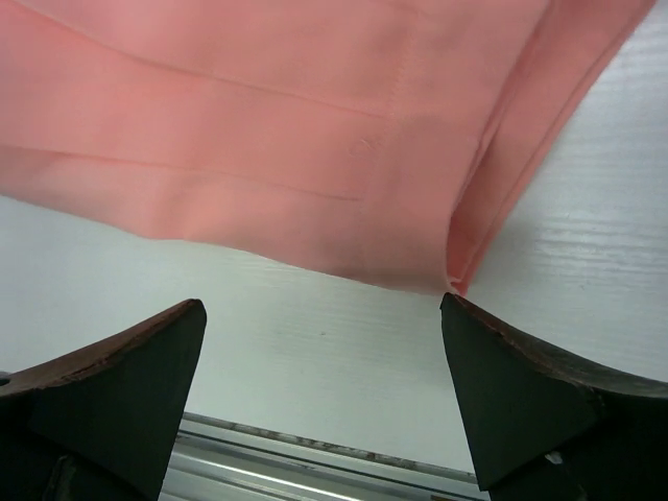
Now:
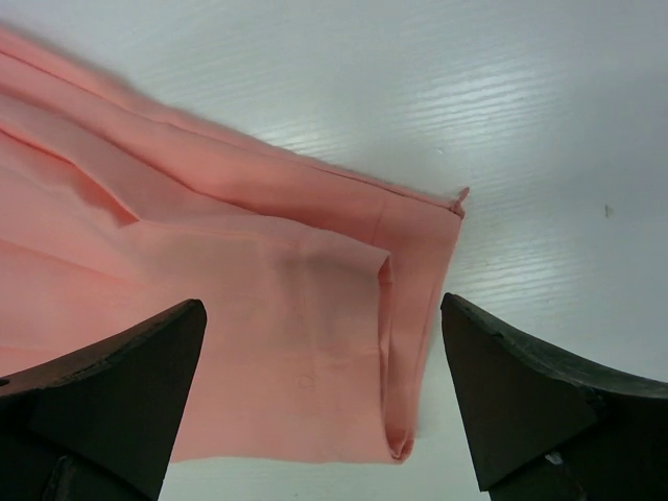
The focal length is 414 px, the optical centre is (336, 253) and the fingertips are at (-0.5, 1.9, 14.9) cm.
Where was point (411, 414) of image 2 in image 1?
[483, 245]
